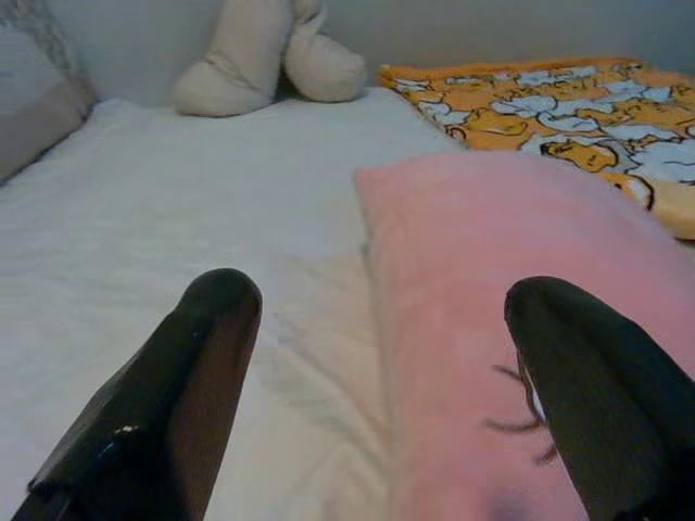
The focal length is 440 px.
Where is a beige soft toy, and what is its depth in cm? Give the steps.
Position in the image: (262, 37)
Endpoints: (203, 58), (362, 58)
Apparent size = 362 - 203 = 159 px
True size ≈ 37.0 cm
Depth = focal length * true size / apparent size = 440 * 37.0 / 159 = 102.4 cm
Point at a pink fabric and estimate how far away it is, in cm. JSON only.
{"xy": [469, 223], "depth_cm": 30.1}
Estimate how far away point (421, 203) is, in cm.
35.1
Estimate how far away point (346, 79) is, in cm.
103.7
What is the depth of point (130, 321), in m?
0.425
